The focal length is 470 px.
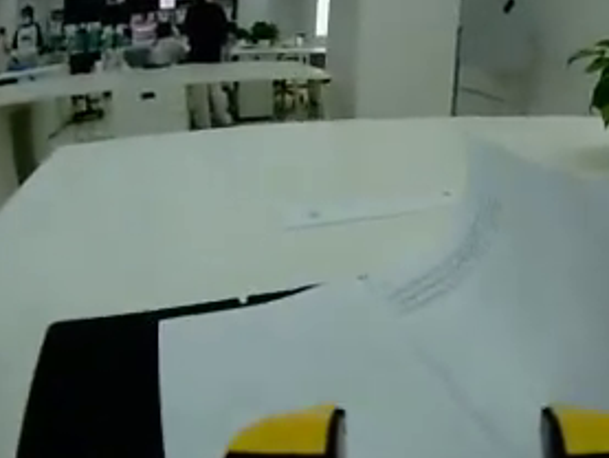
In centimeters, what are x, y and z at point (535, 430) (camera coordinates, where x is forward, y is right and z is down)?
(23.0, 12.7, 12.2)

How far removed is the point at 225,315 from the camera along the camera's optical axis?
38.1 cm

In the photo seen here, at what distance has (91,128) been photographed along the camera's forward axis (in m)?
4.68

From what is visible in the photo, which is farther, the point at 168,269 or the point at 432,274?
the point at 168,269

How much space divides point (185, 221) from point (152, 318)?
0.686 ft

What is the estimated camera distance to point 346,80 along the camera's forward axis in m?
2.93

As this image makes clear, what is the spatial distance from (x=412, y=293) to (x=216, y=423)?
0.20 meters

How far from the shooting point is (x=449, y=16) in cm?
277.7

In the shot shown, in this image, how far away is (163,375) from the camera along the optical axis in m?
0.32

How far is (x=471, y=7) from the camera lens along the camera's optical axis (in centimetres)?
328.6

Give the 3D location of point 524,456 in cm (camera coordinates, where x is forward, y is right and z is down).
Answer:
(21.3, 11.2, 13.0)

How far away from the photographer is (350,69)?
2.83 meters

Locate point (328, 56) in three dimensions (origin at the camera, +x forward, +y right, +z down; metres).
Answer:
(3.147, 0.130, -1.217)

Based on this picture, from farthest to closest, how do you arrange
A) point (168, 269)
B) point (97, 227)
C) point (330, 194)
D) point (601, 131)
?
point (601, 131)
point (330, 194)
point (97, 227)
point (168, 269)

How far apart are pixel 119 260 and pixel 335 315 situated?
0.26 m

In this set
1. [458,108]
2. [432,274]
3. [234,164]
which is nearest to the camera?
[432,274]

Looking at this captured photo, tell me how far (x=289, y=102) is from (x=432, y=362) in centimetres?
490.3

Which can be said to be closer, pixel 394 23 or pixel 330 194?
pixel 330 194

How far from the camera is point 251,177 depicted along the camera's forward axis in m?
0.73

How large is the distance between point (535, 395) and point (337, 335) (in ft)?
0.49

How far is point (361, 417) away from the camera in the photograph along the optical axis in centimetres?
26.6

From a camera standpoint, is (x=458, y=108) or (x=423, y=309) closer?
(x=423, y=309)

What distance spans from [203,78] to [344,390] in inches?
89.54
